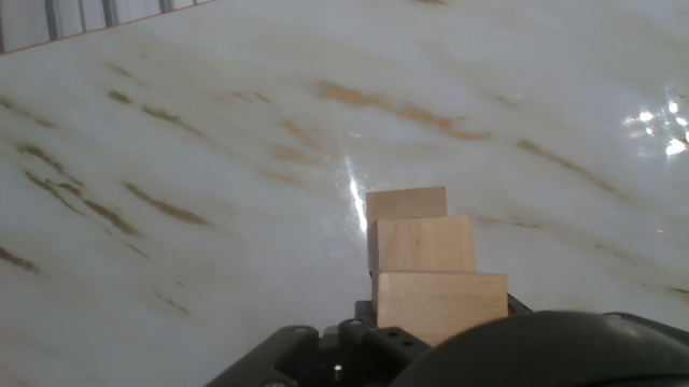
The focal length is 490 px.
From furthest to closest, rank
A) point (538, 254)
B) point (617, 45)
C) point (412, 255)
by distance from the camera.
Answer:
point (617, 45) > point (538, 254) > point (412, 255)

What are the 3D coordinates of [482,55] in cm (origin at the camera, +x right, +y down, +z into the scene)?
(9.8, -10.4, 36.3)

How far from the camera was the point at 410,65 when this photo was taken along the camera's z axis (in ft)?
1.193

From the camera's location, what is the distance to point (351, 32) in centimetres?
37.0

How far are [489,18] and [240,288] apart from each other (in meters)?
0.269

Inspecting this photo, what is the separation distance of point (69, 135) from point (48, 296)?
11.6cm

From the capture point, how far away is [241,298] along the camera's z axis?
33.8 centimetres

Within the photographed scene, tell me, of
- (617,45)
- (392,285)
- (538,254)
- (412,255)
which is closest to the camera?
(392,285)

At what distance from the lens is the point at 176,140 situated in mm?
359

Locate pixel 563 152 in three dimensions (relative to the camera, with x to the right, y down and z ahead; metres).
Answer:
(0.151, -0.031, 0.348)

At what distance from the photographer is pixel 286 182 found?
13.82 inches

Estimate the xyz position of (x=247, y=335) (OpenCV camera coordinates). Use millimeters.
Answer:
(-71, 96, 333)

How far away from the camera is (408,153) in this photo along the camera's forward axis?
35.2 cm

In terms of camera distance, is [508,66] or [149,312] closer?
[149,312]

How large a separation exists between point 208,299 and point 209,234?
0.045 metres

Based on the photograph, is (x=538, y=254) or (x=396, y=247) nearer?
(x=396, y=247)

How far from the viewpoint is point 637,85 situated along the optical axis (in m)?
0.355

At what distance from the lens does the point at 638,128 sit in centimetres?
34.9

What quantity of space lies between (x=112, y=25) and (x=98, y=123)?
0.264ft

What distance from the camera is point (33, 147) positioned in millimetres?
361

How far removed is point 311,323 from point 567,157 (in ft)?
0.704

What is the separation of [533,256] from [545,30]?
0.168 metres

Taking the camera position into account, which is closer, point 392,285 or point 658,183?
point 392,285
